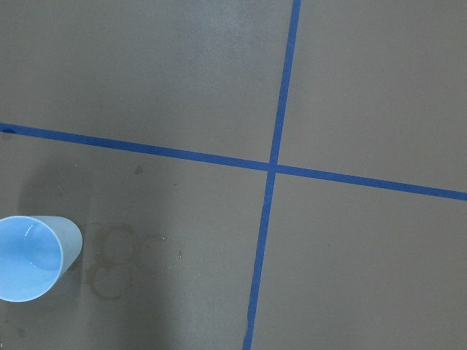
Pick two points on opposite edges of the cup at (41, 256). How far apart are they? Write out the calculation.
Physical size ≈ 7.2 cm
Edges: (41, 216), (41, 295)
Size in pixels = 295 - 216 = 79 px
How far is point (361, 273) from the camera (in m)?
0.42
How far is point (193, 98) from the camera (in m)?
0.40
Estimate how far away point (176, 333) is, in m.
0.39
